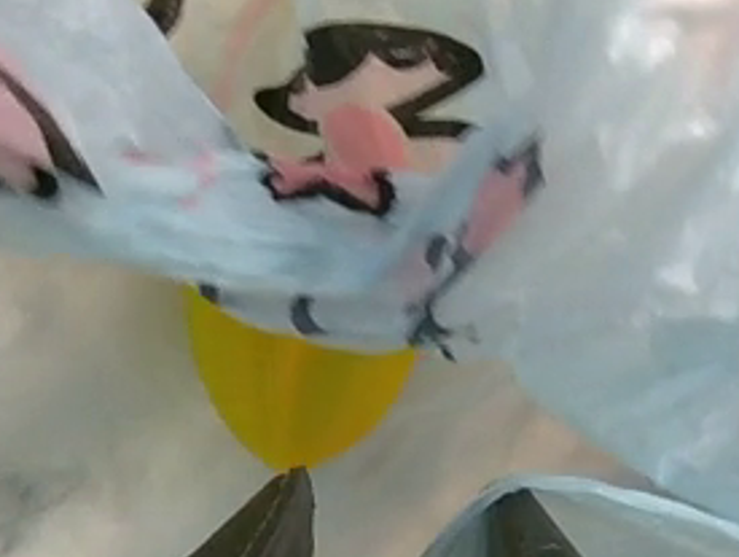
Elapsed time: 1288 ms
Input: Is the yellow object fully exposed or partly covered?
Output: It is partly covered, with only its lower end showing.
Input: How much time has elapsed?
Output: The elapsed time is 1288 ms.
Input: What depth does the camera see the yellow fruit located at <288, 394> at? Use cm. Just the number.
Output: 24.2
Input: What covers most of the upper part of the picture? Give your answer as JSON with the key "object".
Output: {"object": "translucent plastic bag with a printed design"}
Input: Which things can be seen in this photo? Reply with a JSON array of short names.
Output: ["printed plastic bag", "yellow object with a rounded tip", "dark gripper fingertips", "pale surface"]
